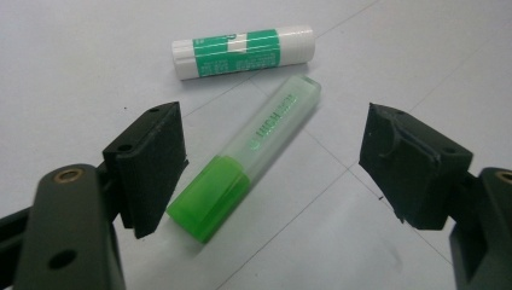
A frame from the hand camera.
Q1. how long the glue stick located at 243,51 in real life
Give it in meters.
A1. Approximately 0.095 m.

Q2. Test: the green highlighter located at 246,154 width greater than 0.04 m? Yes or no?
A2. No.

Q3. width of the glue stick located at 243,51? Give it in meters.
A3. Approximately 0.023 m.

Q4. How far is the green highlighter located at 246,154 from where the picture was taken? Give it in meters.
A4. Approximately 0.143 m.

